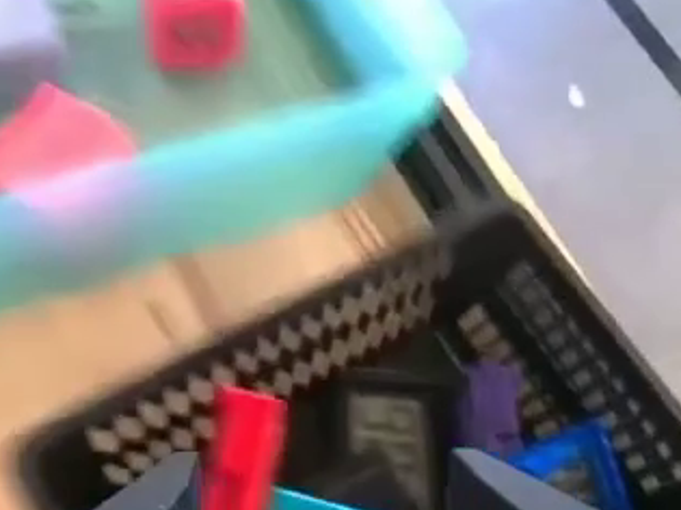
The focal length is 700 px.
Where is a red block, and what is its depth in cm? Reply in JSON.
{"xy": [193, 3], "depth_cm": 24.4}
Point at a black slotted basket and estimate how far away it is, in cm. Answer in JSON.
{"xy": [481, 284], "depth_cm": 21.4}
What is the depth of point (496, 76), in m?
1.404
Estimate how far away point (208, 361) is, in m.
0.173
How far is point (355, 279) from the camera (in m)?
0.183
